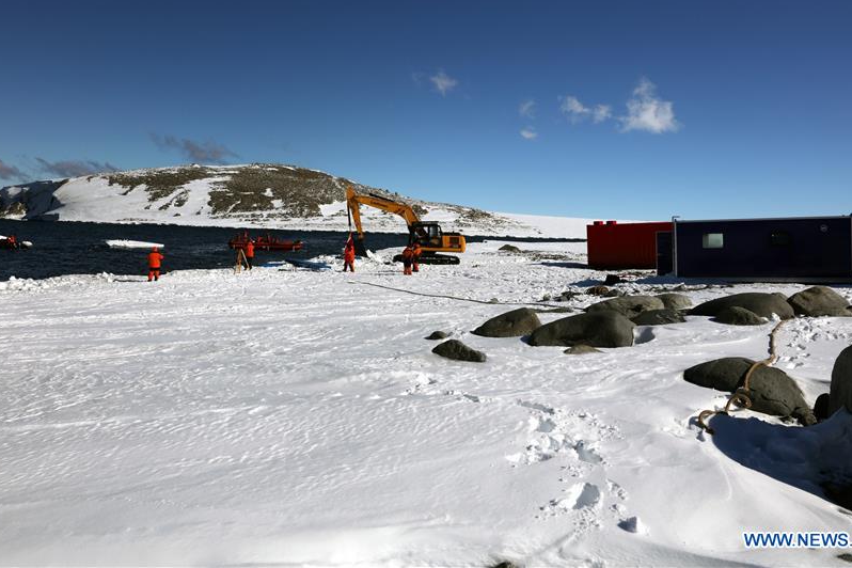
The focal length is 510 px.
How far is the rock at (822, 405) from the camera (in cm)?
567.2
